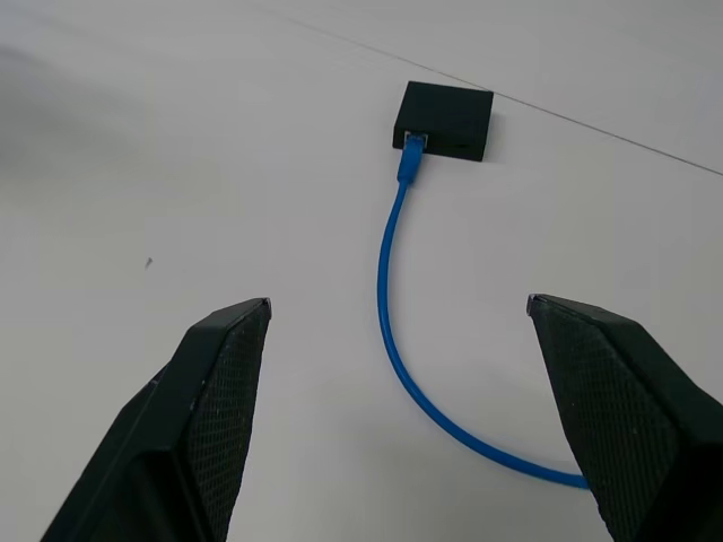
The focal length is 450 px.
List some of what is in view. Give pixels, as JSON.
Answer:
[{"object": "cable", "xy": [385, 326]}]

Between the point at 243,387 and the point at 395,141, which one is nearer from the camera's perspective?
the point at 243,387

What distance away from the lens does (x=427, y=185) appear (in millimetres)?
270

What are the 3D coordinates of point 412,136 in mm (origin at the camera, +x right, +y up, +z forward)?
(34, 82, 270)

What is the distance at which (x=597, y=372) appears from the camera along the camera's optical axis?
7.5cm

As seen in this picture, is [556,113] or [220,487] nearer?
[220,487]

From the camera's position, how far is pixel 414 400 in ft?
0.61

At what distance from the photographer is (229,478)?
7.2 cm

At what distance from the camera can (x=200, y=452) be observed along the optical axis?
0.06 m

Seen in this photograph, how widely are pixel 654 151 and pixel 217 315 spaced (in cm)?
31.0

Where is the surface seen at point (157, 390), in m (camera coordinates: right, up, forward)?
(-0.029, -0.017, 0.064)

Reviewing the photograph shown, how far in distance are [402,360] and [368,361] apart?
16mm

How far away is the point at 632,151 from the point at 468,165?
4.31 inches

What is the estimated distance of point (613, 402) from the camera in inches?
2.75

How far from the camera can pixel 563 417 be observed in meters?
0.09

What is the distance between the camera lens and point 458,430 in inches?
6.81

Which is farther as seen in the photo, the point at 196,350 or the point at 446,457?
the point at 446,457
